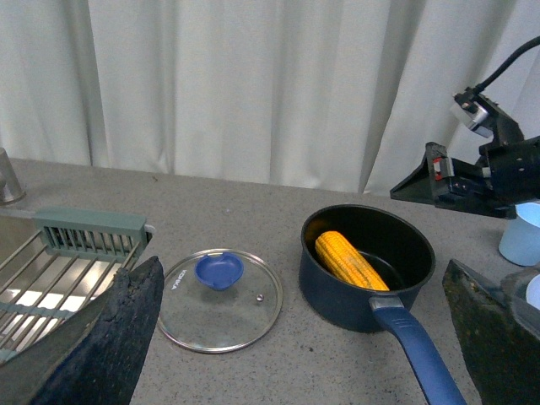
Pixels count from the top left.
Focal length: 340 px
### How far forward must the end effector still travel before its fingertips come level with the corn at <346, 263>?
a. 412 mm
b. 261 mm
b

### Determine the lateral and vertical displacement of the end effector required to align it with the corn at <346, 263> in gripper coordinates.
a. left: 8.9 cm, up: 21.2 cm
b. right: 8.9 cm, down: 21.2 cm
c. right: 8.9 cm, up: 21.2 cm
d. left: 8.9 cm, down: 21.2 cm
b

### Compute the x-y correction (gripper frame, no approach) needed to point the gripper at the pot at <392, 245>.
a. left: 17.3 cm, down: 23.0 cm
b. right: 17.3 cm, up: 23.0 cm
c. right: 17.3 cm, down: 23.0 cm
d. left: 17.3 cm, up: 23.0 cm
c

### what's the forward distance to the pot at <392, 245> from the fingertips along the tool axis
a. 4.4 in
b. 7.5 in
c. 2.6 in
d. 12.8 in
d

